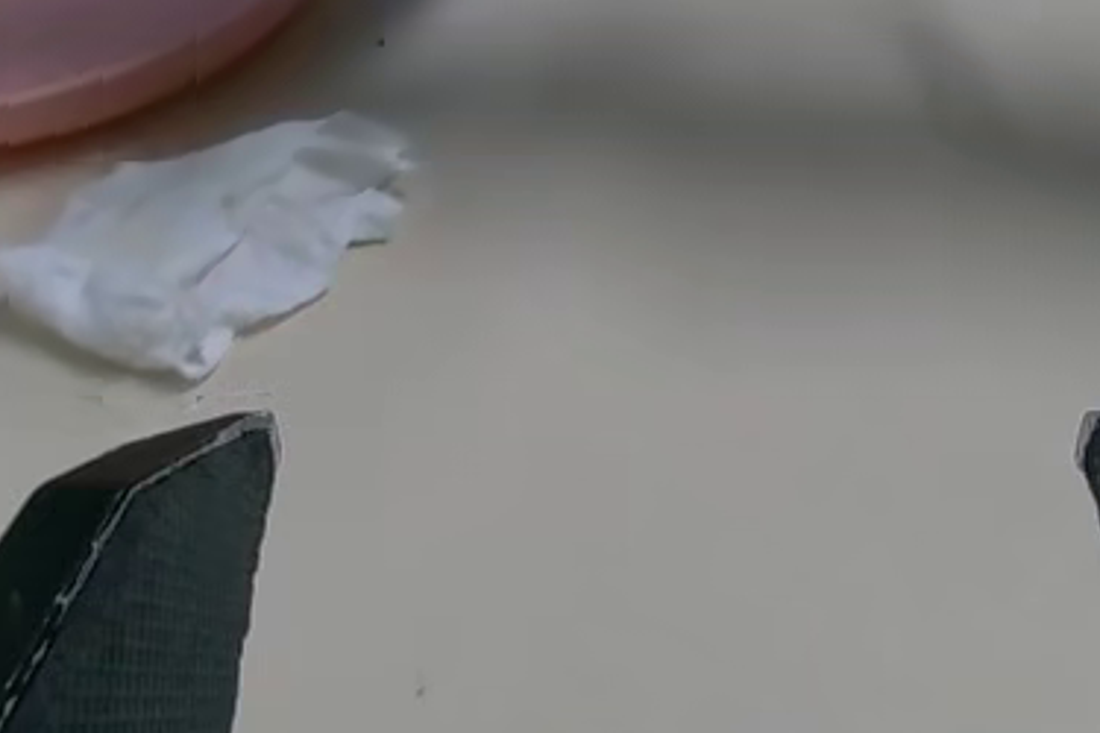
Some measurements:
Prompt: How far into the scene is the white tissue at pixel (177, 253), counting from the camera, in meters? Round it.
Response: Maybe 0.28 meters.

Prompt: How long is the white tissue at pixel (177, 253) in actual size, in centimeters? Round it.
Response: Maybe 10 centimeters.

